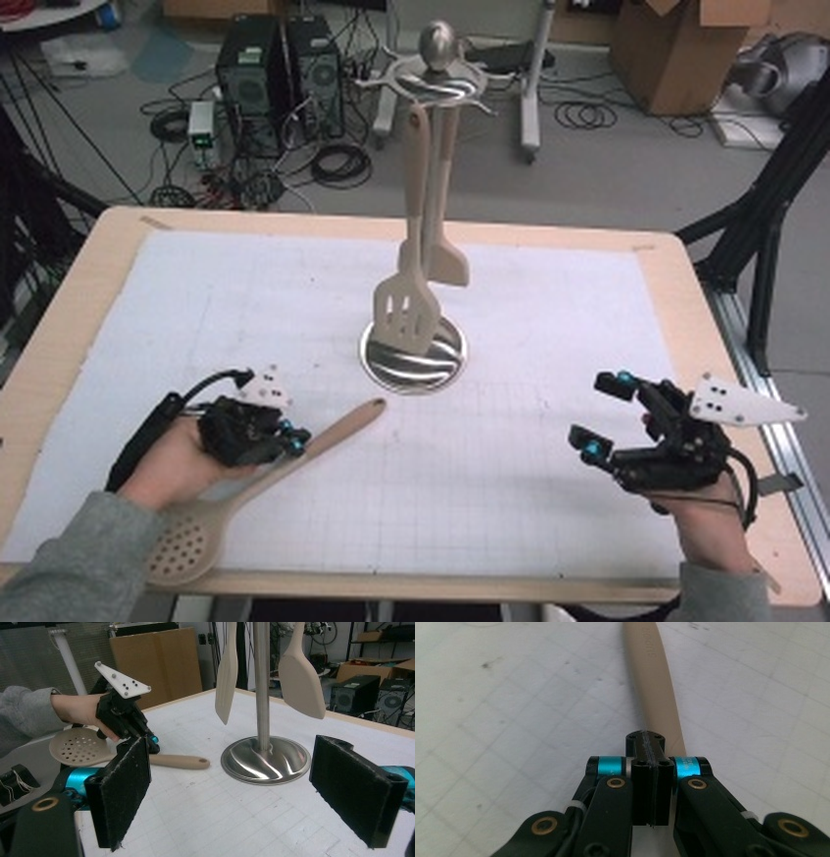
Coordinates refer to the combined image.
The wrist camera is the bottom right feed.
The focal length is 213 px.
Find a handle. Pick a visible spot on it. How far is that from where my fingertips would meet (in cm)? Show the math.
Where the fingertips would meet: at (641, 753), depth ≈ 11.4 cm
Handle: at (652, 681), depth ≈ 11.5 cm
Ahead = object depth - fingertip depth = 11.5 - 11.4 = 0.1 cm
Right of the fingertips ≈ 0.6 cm
Down from the fingertips ≈ -3.9 cm
Distance = √(ahead² + right² + down²) = √(0.1² + 0.6² + (-3.9)²) = 3.9 cm
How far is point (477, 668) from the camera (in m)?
0.138
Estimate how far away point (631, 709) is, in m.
0.130
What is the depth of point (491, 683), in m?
0.134
